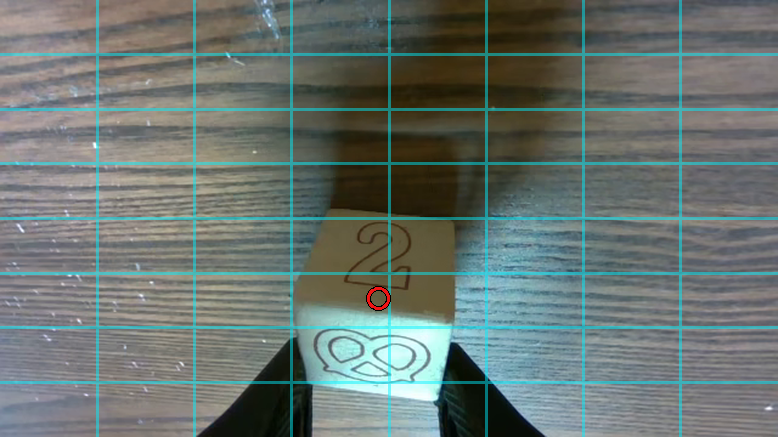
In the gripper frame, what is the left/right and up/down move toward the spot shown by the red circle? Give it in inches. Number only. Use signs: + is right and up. [0.0, 1.1]
